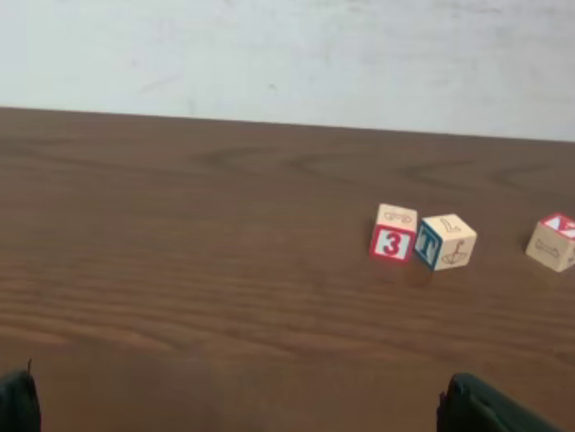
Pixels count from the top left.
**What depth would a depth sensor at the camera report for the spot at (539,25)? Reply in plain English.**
About 57.3 centimeters from the camera.

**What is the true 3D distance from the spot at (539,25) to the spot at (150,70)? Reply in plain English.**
Roughly 41.1 centimeters in a straight line.

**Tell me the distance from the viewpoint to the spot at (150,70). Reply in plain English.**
It's about 57.1 centimeters away.

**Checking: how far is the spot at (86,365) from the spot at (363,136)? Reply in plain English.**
Looks like 40.5 centimeters.

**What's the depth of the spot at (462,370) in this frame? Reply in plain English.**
About 33.2 centimeters.

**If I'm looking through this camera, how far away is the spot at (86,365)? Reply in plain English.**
Looks like 30.2 centimeters.

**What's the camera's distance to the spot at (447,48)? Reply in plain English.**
The depth is 57.8 centimeters.

